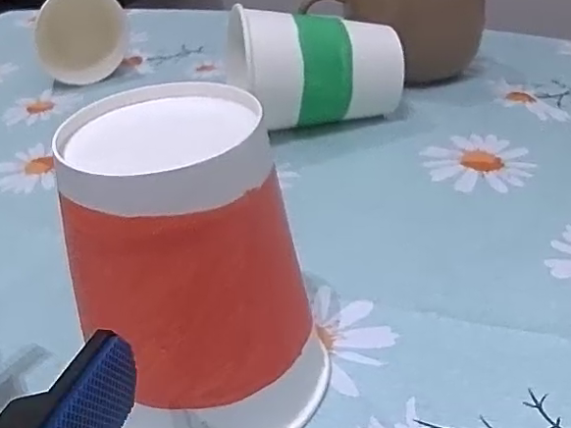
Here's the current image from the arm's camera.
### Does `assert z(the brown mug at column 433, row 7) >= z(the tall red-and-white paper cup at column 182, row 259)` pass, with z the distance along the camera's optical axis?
yes

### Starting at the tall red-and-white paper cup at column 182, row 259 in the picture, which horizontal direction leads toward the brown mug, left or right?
right

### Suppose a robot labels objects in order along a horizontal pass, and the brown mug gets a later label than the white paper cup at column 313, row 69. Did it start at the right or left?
left

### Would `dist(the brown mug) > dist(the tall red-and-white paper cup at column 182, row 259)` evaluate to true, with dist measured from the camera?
yes

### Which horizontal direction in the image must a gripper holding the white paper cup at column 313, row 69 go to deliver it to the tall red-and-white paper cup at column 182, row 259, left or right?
left

